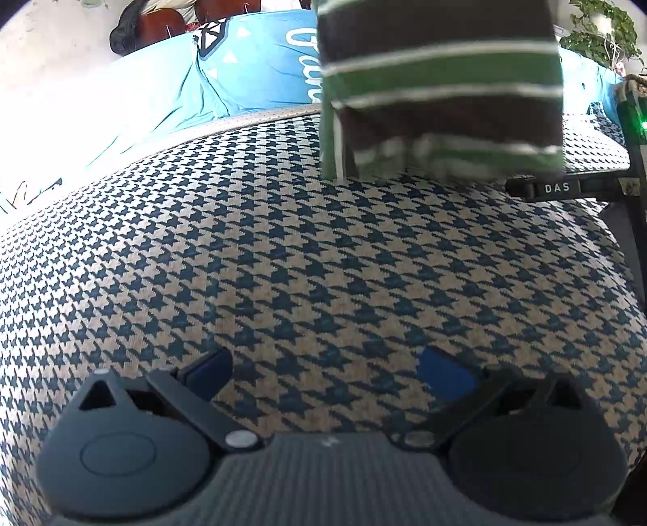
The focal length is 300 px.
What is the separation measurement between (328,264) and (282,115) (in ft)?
0.926

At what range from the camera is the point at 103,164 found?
359 millimetres

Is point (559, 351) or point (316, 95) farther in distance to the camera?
point (316, 95)

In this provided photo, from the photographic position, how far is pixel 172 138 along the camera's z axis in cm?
36.6

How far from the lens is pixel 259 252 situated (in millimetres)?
215

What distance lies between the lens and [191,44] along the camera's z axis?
0.307 meters

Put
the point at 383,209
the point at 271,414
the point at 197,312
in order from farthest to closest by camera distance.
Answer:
the point at 383,209, the point at 197,312, the point at 271,414

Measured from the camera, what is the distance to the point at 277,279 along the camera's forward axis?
0.651 ft

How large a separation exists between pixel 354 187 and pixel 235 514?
258 mm

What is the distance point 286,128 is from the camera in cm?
34.6

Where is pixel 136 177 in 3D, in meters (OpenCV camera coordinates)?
(-0.250, -0.132, 0.314)

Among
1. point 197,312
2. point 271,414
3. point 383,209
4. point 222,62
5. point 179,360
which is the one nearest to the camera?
point 271,414

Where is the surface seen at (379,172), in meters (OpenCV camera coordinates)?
(0.044, -0.097, 0.258)

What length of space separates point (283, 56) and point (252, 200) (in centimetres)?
27.0

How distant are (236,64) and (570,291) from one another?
479 mm

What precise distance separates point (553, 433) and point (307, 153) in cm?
31.3

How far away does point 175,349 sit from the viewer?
0.546 ft

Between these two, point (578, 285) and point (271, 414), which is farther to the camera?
point (578, 285)

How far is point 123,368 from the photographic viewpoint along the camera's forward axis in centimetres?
15.8

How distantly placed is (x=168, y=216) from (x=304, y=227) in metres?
0.137

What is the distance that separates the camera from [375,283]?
191mm

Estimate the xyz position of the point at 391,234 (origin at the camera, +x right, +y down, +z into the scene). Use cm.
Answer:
(4.6, -3.4, 22.1)
